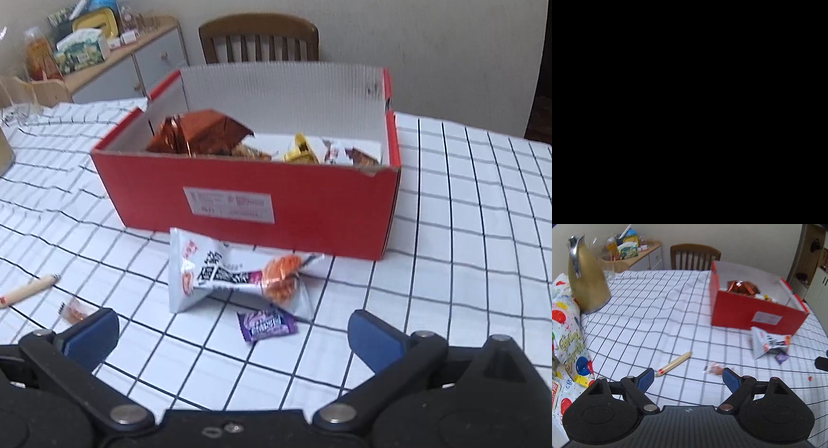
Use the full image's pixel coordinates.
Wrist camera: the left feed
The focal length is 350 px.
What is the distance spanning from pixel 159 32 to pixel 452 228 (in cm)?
110.0

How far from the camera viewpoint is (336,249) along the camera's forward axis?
1.046 ft

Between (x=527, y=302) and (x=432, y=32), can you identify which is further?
(x=432, y=32)

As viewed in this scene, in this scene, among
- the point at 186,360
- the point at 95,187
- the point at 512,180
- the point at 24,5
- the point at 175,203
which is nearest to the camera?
the point at 186,360

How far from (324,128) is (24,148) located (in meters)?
0.59

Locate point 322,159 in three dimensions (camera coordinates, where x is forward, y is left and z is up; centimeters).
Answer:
(43.5, -5.8, 7.9)

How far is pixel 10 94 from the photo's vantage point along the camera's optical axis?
26.23 inches

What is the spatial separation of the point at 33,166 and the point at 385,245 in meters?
0.58

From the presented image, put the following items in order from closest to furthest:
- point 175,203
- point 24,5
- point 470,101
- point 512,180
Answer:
1. point 175,203
2. point 512,180
3. point 24,5
4. point 470,101

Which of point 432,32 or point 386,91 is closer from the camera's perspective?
point 386,91

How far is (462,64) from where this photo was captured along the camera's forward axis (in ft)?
3.16

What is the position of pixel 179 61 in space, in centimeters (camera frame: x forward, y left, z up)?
(116.3, 33.8, 59.8)

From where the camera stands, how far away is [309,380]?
0.24 meters

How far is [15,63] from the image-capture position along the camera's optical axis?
701 millimetres

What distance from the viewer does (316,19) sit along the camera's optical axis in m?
1.01

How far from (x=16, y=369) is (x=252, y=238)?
274 mm

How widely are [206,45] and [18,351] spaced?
1266 mm

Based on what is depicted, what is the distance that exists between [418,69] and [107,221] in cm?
106.6

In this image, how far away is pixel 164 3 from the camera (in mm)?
1061

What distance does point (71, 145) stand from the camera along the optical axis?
1.800ft

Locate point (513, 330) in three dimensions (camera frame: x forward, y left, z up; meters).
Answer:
(0.250, -0.211, -0.090)

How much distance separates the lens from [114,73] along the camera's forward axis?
33.61 inches

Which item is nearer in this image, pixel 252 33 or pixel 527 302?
pixel 527 302
